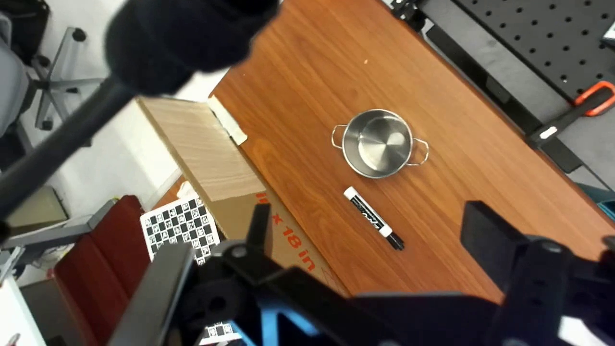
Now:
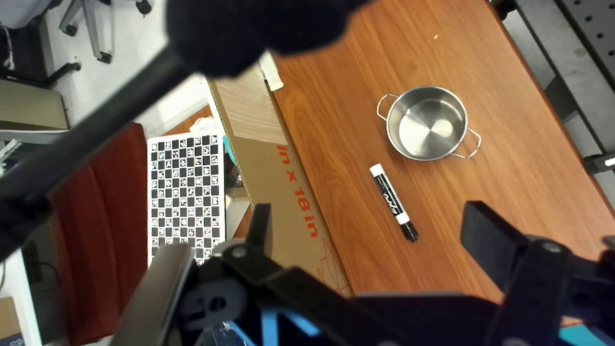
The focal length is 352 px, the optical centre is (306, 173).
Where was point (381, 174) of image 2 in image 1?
[355, 195]
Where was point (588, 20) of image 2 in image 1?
[489, 14]
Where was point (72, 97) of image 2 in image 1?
[64, 187]
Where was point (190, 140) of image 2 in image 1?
[178, 208]
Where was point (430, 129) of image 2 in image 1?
[386, 144]
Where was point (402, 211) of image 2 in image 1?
[384, 224]
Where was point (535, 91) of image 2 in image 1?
[463, 86]
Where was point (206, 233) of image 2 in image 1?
hidden
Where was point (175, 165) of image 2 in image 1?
[170, 234]
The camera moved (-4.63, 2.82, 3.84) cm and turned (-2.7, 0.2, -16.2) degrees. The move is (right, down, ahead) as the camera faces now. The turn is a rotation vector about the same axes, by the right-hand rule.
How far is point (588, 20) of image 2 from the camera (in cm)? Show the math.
In image 1: (489, 14)
Lens distortion: small
With the camera's turn undone = (489, 14) rotated by (2.7, -0.2, 16.2) degrees = (531, 53)
Parallax in x = 531 - 588 = -57 px
Pixels from centre = 531 - 306 = 225 px
Depth = (focal length · move right - pixels from centre · move ahead) / parallax = (352 · (-4.63) - 225 · 3.84) / (-57) = (-1629.76 - 864) / (-57) = -2493.76 / (-57) = 43.8 cm
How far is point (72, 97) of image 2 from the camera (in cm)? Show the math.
In image 1: (64, 187)
Lens distortion: small
With the camera's turn undone = (64, 187) rotated by (2.7, -0.2, 16.2) degrees = (69, 102)
Parallax in y = 102 - 97 = 5 px, too small to triangulate
Depth ≈ 232.6 cm
